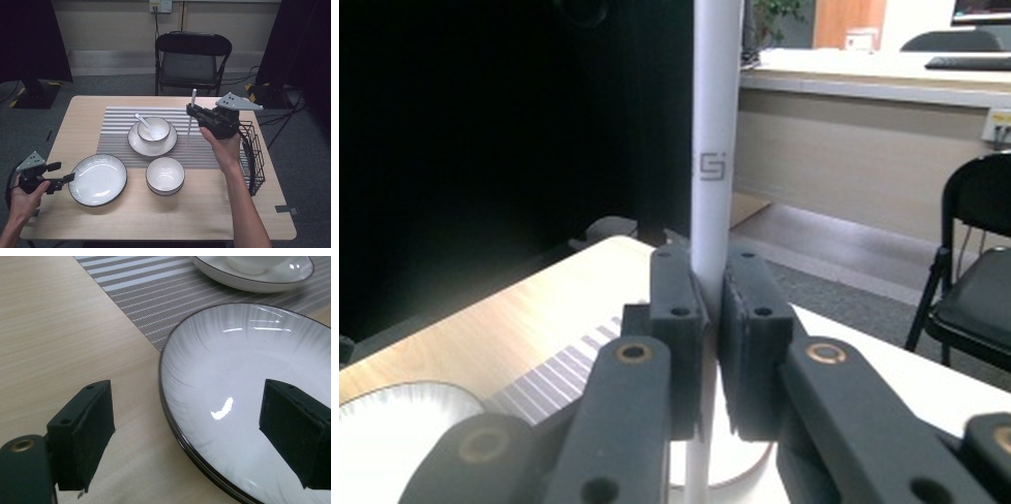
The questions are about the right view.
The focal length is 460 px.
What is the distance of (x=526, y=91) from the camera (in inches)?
55.80

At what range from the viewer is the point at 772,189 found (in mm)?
1801

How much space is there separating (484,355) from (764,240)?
1.69 meters

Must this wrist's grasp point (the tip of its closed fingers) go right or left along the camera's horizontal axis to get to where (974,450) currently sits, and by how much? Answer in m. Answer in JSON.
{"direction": "right", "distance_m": 0.031}

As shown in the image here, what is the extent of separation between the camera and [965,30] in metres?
2.00

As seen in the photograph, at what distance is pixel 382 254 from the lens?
4.074ft

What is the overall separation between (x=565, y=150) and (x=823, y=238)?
1176mm

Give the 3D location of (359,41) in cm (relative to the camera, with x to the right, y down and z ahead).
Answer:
(-74.9, -50.0, 104.7)

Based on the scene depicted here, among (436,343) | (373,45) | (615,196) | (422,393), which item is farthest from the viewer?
(615,196)

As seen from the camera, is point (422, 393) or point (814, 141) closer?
point (422, 393)

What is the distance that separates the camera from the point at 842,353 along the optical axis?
0.233 feet

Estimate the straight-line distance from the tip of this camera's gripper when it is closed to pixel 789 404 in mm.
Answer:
42

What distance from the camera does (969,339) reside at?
33.70 inches

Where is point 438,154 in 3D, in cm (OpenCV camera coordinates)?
(-67.2, -27.8, 127.0)

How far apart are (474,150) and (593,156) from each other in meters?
0.47

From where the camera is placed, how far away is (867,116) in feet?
4.72

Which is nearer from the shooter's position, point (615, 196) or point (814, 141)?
point (814, 141)

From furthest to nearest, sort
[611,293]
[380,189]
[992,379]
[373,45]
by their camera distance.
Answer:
[992,379]
[380,189]
[373,45]
[611,293]

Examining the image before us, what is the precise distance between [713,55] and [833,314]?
1609 millimetres

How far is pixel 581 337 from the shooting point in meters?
0.52

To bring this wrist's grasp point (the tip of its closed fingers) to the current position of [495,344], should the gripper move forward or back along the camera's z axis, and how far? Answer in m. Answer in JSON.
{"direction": "forward", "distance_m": 0.405}

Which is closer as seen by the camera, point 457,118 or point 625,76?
point 457,118

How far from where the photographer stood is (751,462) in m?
0.29

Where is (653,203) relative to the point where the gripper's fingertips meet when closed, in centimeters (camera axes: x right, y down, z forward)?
(-9.3, -20.0, 167.0)

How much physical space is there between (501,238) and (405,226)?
323 mm

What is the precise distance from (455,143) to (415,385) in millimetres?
1063

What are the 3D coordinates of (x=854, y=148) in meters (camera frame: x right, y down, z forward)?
(0.587, -0.342, 1.509)
